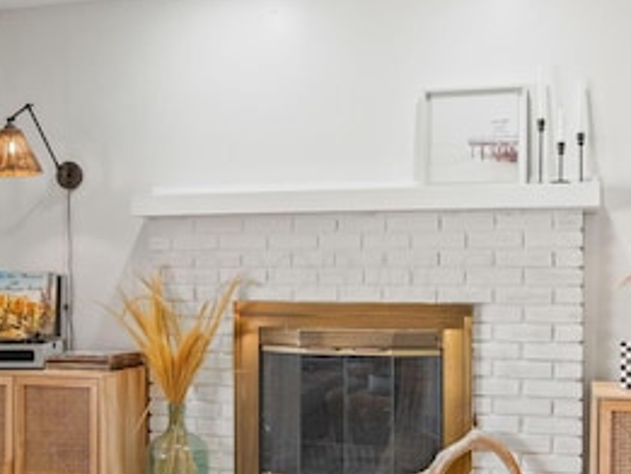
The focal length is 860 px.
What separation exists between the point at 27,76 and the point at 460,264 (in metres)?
2.26

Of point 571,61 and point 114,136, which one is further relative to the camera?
point 114,136

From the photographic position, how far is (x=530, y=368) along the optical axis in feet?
10.7

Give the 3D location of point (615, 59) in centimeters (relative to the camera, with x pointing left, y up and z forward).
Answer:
(-116, 68, 333)

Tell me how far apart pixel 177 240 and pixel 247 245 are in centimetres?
33

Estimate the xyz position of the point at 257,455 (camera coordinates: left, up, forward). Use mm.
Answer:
(246, -935, 3645)

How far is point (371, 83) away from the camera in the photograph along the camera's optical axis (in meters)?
3.63

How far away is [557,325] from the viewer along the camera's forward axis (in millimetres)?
3227

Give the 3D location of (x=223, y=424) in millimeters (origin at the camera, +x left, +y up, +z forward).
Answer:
(393, -806, 3678)

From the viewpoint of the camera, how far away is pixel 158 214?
12.1ft

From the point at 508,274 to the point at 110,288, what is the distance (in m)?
1.81

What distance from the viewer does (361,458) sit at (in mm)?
3505

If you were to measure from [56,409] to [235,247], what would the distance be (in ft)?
3.27

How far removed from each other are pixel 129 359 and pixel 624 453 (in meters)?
2.05

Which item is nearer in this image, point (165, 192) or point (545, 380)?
point (545, 380)

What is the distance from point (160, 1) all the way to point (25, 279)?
1399mm

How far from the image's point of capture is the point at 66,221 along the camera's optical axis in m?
4.04

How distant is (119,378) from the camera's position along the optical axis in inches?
143

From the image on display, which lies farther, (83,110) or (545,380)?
(83,110)

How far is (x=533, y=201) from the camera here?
10.4 feet

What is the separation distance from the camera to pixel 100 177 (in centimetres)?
400
